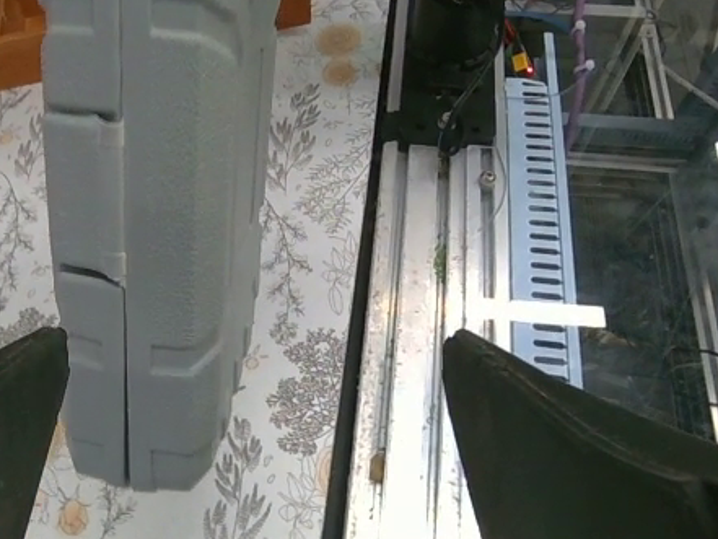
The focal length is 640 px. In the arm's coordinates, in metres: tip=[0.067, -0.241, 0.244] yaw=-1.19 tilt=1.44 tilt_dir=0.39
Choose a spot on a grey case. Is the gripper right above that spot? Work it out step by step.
Grey case: at (160, 25)
Going straight down, the gripper lands at: (300, 522)
Gap right in the image ≈ -0.014 m
Gap up in the image ≈ 0.051 m
Image right, in the arm's axes = (cos(yaw), sin(yaw)) = (cos(-1.19), sin(-1.19)) = (0.372, -0.928)
Image up, in the arm's axes = (-sin(yaw), cos(yaw)) = (0.928, 0.372)
Move = gap right × image right + gap up × image up = -0.014 × (0.372, -0.928) + 0.051 × (0.928, 0.372) = (0.042, 0.032) m
New position = tip + move = (0.067, -0.241) + (0.042, 0.032) = (0.109, -0.209) m
Distance to move = √(0.042² + 0.032²) = 0.053 m
Lined up (within 0.02 m)? 0.053 ≥ 0.02, so no
